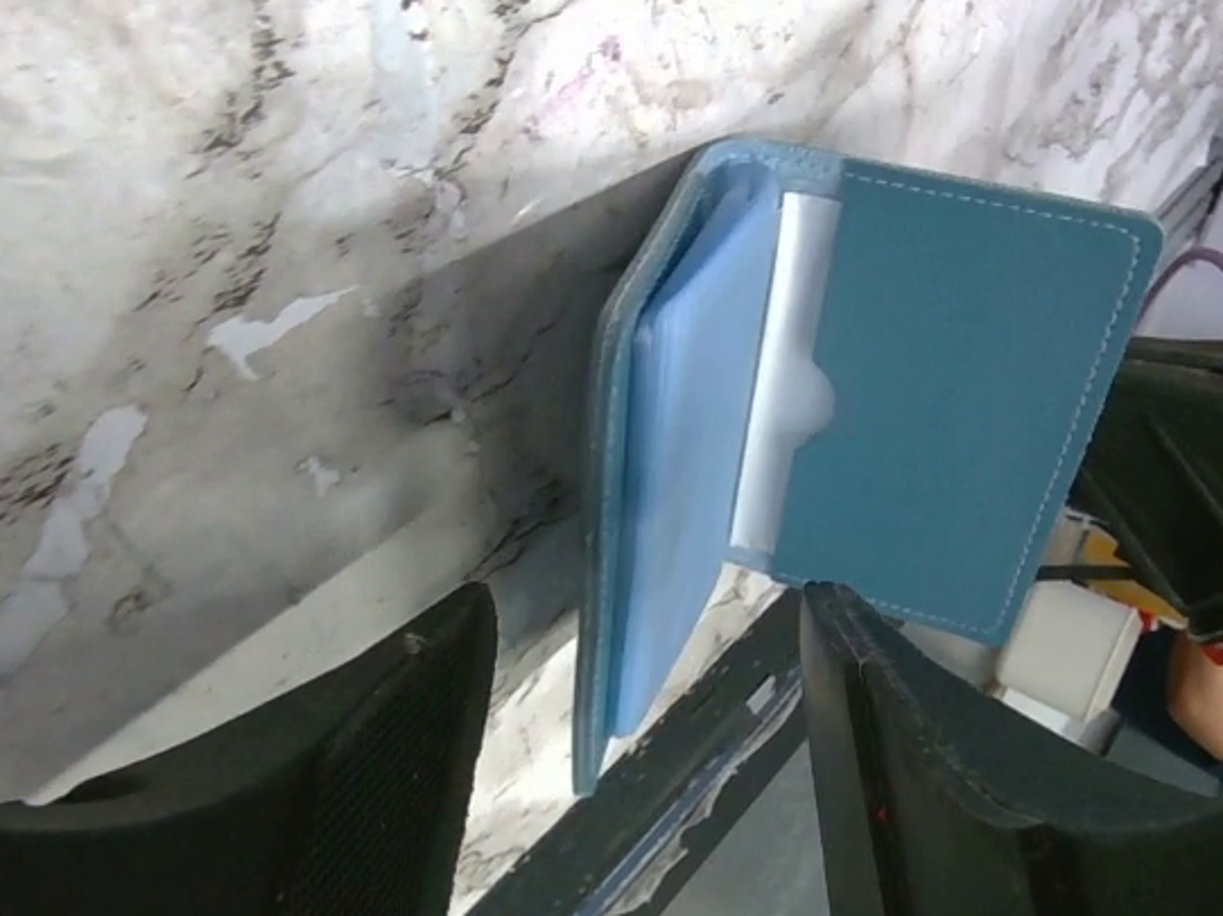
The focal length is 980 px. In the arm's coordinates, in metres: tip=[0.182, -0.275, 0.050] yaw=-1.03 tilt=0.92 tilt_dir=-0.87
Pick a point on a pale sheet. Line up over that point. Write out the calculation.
Pale sheet: pixel (781, 412)
Spot straight below the gripper: (601, 575)
Gap right in the image: about 0.060 m
Gap up in the image: about -0.008 m (measured in the arm's xy plane; from this camera angle, the point appears above the landing spot)
Image right, in the arm's axes = (cos(yaw), sin(yaw)) = (cos(-1.03), sin(-1.03)) = (0.515, -0.857)
Image up, in the arm's axes = (-sin(yaw), cos(yaw)) = (0.857, 0.515)
Move = gap right * image right + gap up * image up = 0.060 * (0.515, -0.857) + (-0.008) * (0.857, 0.515) = (0.024, -0.056) m
New position = tip + move = (0.182, -0.275) + (0.024, -0.056) = (0.206, -0.331) m
Length of the move = sqrt(0.024^2 + (-0.056)^2) = 0.061 m
Lined up before moving (within 0.02 m)? 0.061 >= 0.02, so no
